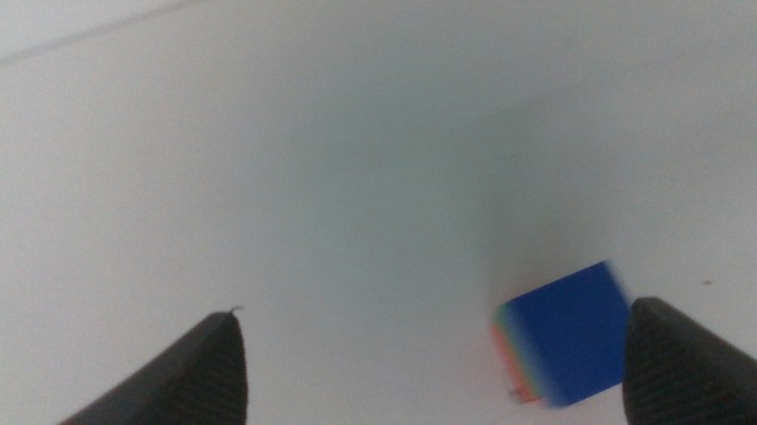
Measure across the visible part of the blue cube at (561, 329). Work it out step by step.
Physical size ≈ 5.0 cm
Edges: (543, 285), (589, 396)
Size in pixels = √((589 - 543)² + (396 - 285)²) = 120 px
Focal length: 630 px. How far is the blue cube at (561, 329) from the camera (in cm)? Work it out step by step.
Distance from the camera = focal length × physical size / size in pixels = 630 × 5.0 / 120 = 26.2 cm
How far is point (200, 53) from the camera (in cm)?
49.7
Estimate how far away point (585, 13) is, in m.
0.49
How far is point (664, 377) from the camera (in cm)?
10.1
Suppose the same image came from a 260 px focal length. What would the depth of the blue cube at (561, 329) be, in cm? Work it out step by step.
Distance from the camera = focal length × physical size / size in pixels = 260 × 5.0 / 120 = 10.8 cm
